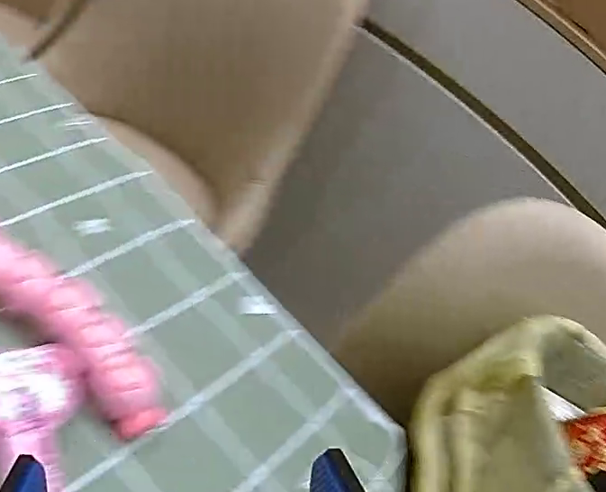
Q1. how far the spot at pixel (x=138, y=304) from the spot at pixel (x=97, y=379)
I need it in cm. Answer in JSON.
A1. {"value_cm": 6.6}

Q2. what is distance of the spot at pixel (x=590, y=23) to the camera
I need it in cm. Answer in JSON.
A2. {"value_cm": 92.4}

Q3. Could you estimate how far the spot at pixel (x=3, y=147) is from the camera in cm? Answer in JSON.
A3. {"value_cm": 32.2}

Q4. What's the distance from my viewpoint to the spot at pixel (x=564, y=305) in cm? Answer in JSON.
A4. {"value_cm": 38.7}

